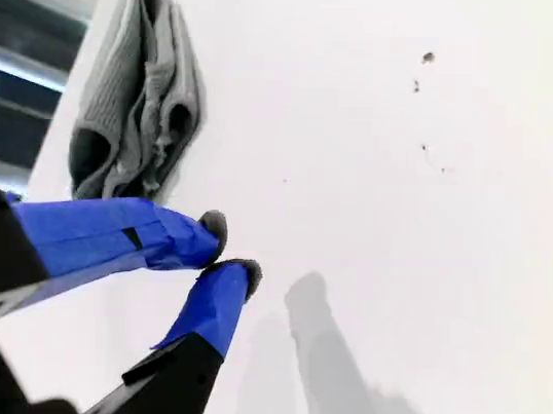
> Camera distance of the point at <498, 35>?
About 4.4 inches from the camera.
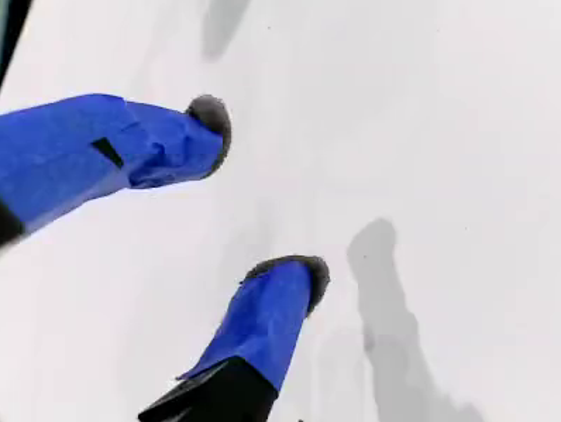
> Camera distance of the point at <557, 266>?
About 4.5 inches from the camera.
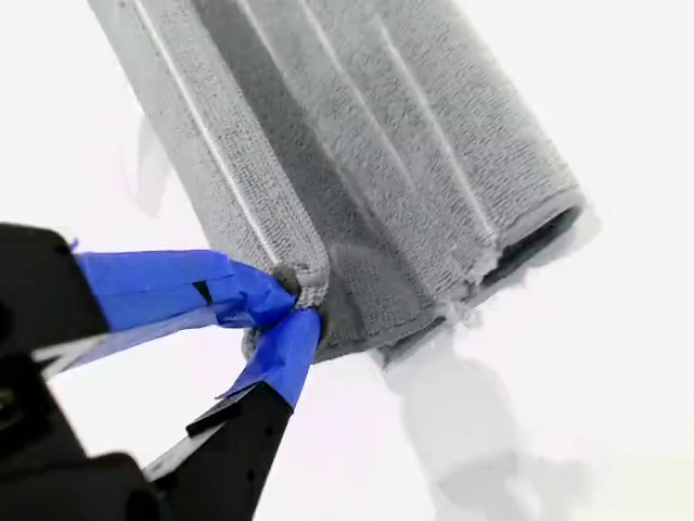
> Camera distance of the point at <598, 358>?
About 5.8 inches from the camera.
